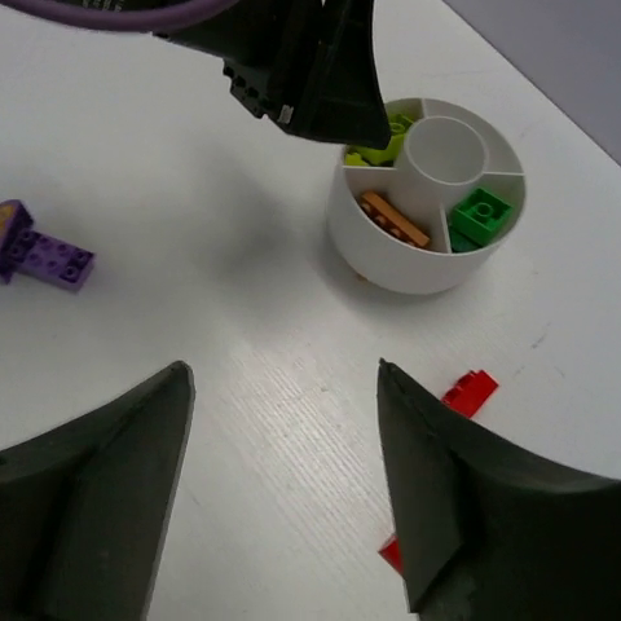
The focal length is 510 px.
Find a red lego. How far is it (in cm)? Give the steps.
Position in the image: (476, 387)
Edge pixels: (458, 381), (482, 405)
Apparent size = √((482 − 458)² + (405 − 381)²) = 34 px
True size ≈ 2.5 cm
Distance from the camera = focal length × true size ÷ apparent size = 510 × 2.5 ÷ 34 = 37.5 cm
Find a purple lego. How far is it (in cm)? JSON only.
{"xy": [8, 245], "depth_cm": 40.3}
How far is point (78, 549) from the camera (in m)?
0.074
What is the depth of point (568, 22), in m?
0.513
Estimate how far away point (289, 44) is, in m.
0.256
